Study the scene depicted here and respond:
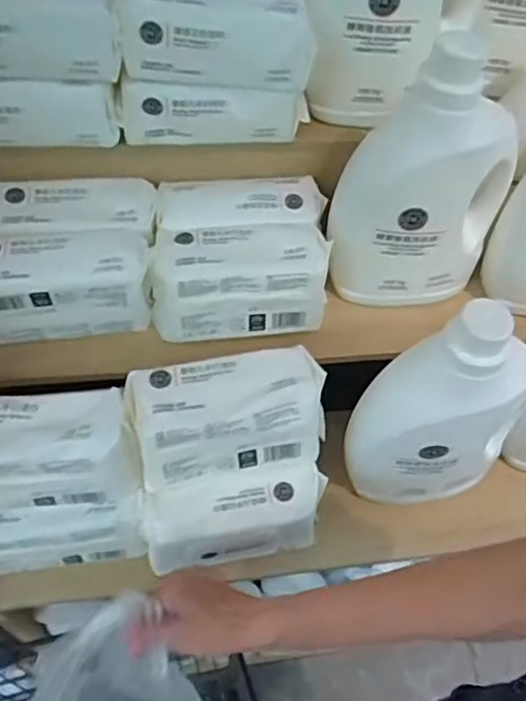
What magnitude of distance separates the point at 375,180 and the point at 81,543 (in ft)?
1.534

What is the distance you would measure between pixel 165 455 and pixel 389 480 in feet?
0.833

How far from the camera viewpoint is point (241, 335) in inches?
28.73

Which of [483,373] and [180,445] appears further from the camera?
[180,445]

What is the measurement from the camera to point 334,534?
759 mm

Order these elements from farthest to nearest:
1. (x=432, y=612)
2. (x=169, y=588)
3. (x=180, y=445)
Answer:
(x=180, y=445) > (x=169, y=588) > (x=432, y=612)

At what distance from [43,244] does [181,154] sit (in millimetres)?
179

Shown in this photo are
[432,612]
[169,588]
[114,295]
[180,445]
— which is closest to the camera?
[432,612]

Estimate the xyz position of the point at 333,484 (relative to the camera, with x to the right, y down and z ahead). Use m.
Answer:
(0.086, 0.162, 0.766)

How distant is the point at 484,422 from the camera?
0.613m

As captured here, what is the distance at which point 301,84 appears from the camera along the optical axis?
2.127 ft

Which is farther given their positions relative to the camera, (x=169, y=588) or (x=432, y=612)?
(x=169, y=588)

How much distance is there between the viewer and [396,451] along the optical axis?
65.1 cm

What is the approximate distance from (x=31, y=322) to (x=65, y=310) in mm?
39

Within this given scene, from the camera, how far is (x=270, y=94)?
64.8cm

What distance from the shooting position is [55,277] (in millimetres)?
653

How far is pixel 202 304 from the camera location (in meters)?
0.689

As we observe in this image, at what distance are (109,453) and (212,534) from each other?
0.139 m

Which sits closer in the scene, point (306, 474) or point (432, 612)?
point (432, 612)

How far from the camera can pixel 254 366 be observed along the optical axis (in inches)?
24.96

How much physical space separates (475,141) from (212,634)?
19.46 inches

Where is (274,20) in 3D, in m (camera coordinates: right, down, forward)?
(0.011, -0.313, 0.594)

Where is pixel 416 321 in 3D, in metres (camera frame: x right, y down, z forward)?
(0.192, -0.036, 0.775)
